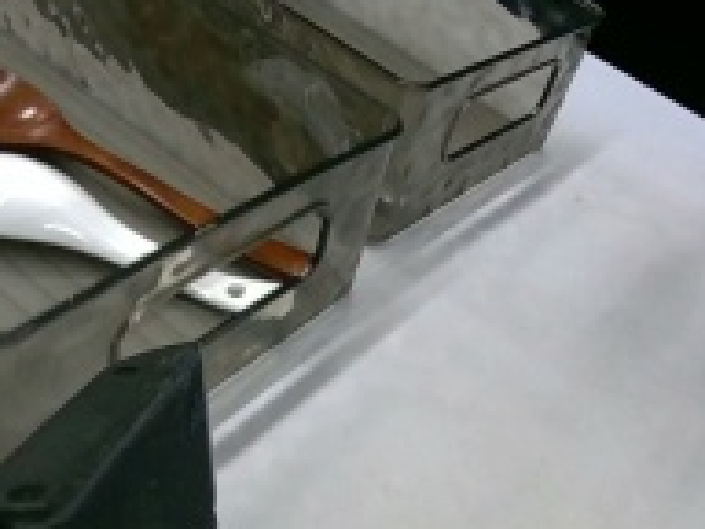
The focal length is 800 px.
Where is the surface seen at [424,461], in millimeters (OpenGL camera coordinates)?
(24, -66, -262)

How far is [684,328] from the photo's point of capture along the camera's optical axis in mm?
342

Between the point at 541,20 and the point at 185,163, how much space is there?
193mm

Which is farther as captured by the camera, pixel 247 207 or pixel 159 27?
pixel 159 27

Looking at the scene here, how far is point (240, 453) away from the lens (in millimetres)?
251

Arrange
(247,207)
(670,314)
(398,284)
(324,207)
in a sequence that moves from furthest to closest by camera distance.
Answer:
(670,314), (398,284), (324,207), (247,207)

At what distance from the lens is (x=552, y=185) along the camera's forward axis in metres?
0.404

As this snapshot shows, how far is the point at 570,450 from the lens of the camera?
27.7cm

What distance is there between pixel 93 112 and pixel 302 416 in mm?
181

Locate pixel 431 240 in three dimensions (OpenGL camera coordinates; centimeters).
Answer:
(3.5, 1.0, -35.1)

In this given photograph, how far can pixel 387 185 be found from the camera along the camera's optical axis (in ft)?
1.045

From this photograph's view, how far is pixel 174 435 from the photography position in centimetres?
8.5

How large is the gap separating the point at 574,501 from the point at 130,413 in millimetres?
216

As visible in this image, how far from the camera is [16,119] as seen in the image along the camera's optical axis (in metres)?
0.324

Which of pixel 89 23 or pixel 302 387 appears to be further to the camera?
pixel 89 23

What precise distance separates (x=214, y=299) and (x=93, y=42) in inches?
5.72

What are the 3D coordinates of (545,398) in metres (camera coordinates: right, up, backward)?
(0.073, -0.051, -0.294)

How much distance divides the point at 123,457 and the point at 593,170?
38.7 cm

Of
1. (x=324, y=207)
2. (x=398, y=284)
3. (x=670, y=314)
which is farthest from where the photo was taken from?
(x=670, y=314)

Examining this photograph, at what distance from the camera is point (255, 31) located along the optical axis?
0.971 ft

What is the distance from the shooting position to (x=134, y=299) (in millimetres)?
200

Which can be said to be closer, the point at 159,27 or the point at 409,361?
the point at 409,361
